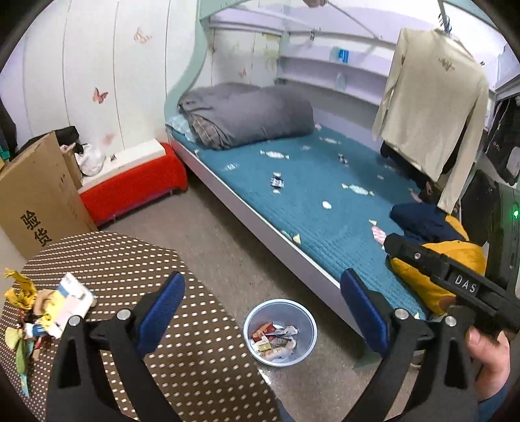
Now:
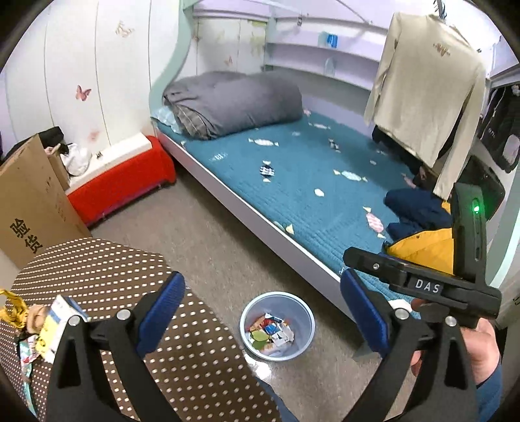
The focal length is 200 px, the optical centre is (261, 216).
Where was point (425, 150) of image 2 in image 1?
[430, 165]
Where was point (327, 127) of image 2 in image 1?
[337, 142]
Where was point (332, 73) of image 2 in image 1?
[343, 89]
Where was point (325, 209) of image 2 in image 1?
[332, 221]
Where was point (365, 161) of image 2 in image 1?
[373, 175]
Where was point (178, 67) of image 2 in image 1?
[193, 76]
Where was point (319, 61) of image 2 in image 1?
[330, 76]
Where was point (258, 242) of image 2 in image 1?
[266, 252]
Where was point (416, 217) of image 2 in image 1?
[420, 230]
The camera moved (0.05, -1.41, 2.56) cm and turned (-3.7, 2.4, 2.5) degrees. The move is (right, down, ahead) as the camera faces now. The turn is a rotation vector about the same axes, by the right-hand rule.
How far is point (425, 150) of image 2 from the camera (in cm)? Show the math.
Match in image 1: (430, 165)
Lens distortion: too large to triangulate
Depth: about 51.6 cm
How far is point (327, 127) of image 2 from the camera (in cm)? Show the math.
Match in image 1: (337, 142)
Lens distortion: too large to triangulate
Depth: about 134.1 cm
